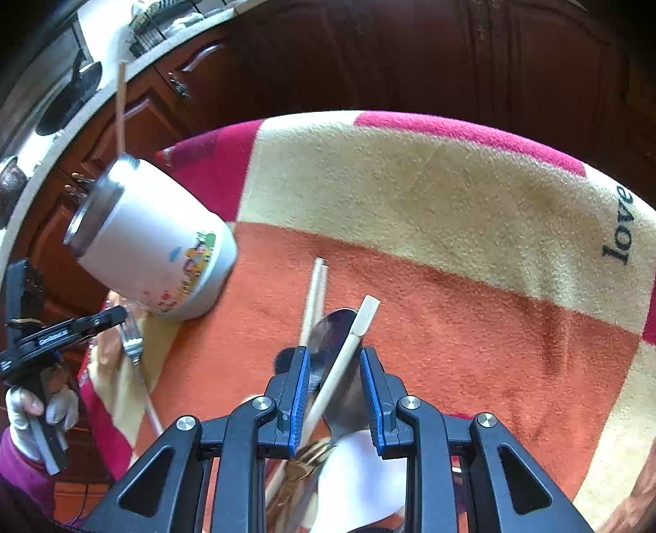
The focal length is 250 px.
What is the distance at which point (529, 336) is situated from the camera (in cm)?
10.9

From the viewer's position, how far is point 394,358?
0.136 metres

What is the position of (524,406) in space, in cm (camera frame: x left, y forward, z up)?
(-10.7, 9.8, -6.4)

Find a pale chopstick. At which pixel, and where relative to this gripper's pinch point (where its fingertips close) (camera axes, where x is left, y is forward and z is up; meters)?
(349, 349), offset (-0.008, -0.004, 0.007)

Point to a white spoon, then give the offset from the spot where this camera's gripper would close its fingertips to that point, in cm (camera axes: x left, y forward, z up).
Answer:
(361,472), offset (-1.5, -2.2, -5.8)

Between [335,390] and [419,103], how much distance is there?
901mm

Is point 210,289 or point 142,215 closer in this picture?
point 142,215

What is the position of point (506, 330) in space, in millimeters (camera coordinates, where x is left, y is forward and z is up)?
(-99, 116, -22)

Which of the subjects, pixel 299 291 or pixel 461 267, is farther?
pixel 299 291

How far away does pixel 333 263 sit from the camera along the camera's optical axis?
168 mm

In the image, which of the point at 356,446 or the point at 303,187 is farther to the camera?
the point at 303,187

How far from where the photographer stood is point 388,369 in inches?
5.29

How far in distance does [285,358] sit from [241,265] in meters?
0.088

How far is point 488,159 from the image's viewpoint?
0.111 metres

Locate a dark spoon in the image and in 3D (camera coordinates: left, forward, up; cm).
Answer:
(332, 328), at (-0.1, 13.4, -2.0)

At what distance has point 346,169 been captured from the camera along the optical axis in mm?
157

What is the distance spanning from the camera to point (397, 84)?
1.964ft

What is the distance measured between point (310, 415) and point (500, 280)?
0.423 ft

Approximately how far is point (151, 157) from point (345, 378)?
0.818m

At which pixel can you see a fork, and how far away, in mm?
(132,340), 200 mm

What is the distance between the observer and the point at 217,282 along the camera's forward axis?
7.33 inches
